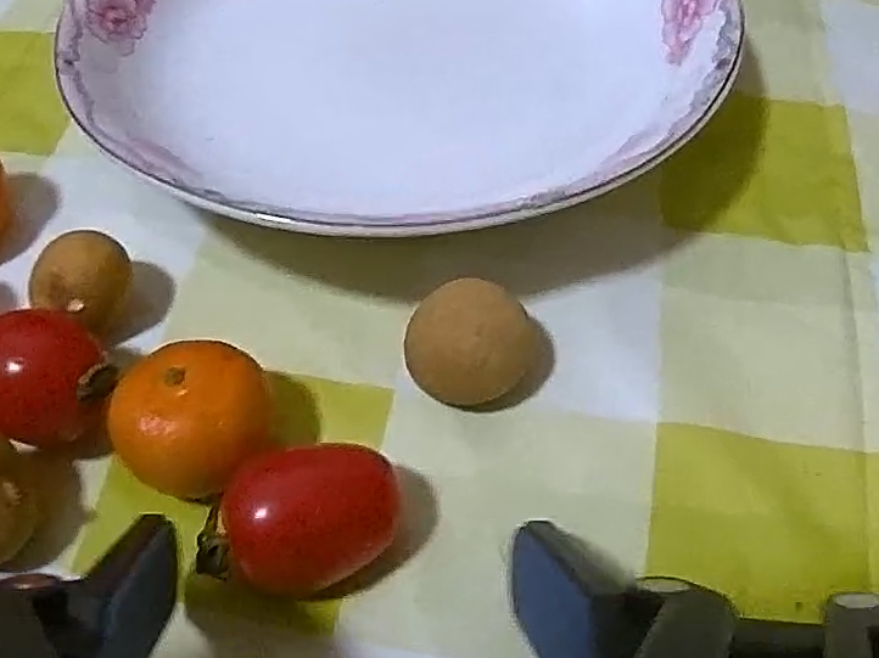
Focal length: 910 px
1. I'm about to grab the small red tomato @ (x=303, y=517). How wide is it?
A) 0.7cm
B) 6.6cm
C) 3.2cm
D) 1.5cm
C) 3.2cm
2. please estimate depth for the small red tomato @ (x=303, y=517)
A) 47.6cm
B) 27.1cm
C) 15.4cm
C) 15.4cm
